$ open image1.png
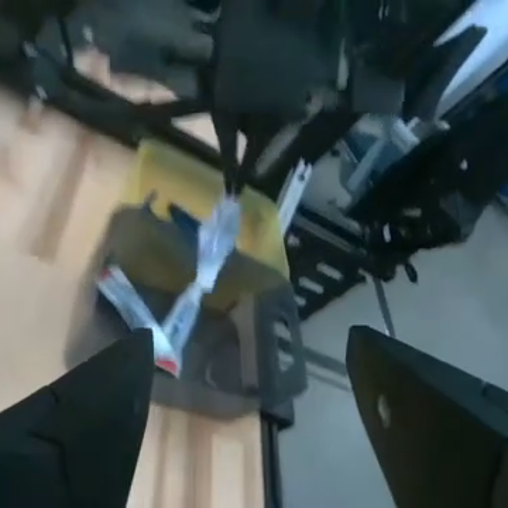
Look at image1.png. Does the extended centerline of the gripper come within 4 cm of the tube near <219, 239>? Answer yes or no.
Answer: No.
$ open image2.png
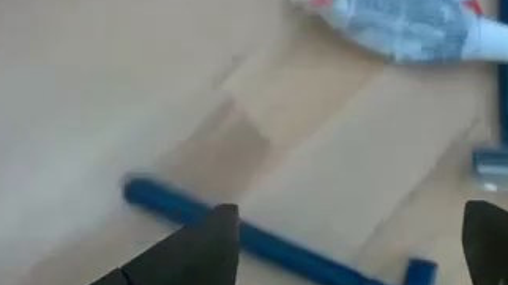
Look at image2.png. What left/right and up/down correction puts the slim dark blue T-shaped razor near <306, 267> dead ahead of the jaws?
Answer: 1 cm left and 5 cm down to line up with the slim dark blue T-shaped razor near <306, 267>.
